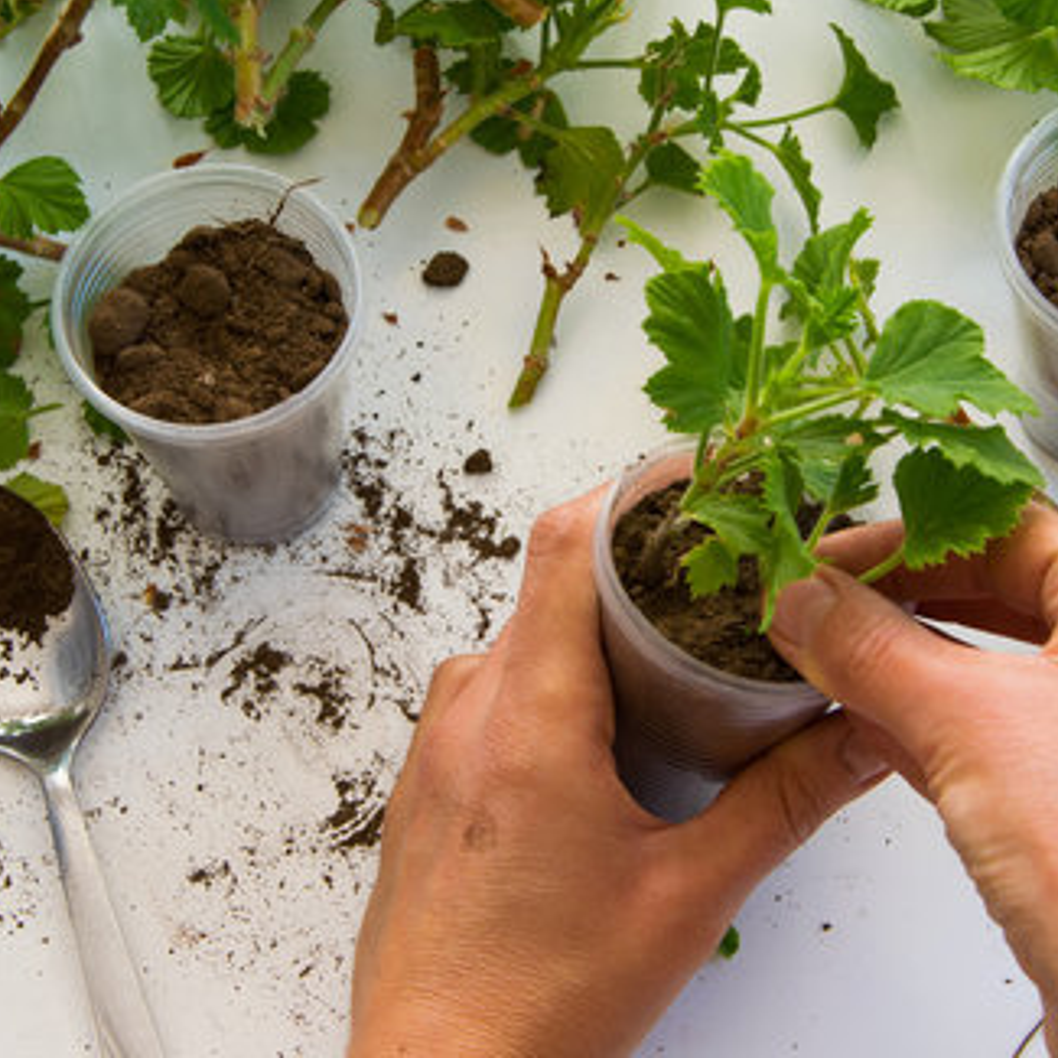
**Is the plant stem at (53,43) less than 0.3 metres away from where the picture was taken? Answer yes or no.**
no

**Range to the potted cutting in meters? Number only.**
0.427

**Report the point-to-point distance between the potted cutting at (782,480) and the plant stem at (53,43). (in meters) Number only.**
0.252

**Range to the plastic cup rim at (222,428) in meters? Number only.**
0.531

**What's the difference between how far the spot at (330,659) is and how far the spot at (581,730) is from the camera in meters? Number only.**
0.087

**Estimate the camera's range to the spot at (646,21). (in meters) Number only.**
0.625

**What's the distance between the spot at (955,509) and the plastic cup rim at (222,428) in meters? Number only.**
0.176

